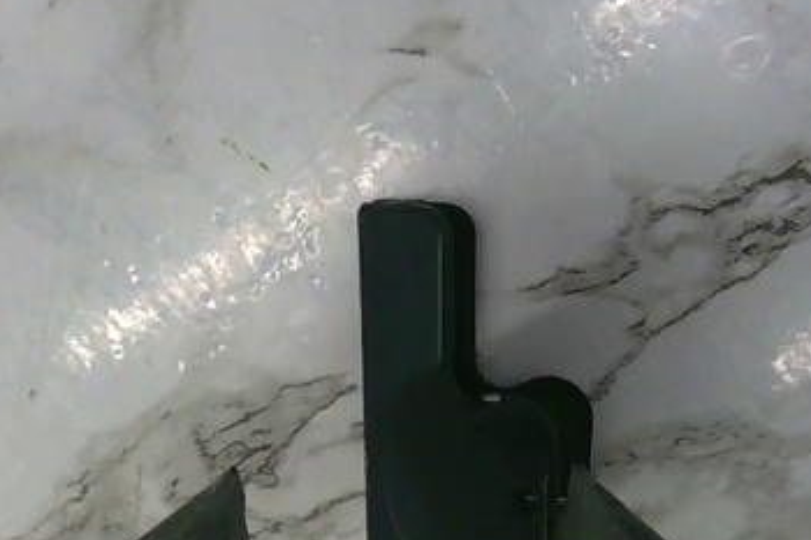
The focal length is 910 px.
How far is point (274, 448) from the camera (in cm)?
19.3
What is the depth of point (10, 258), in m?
0.194
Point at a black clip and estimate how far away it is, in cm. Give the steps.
Position in the image: (471, 462)
Edges: (367, 448), (589, 442)
Size in pixels = √((589 - 367)² + (448 - 442)²) = 222 px
Actual size ≈ 4.4 cm
Depth = focal length × actual size / size in pixels = 910 × 4.4 / 222 = 18.0 cm
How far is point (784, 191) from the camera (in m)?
0.159
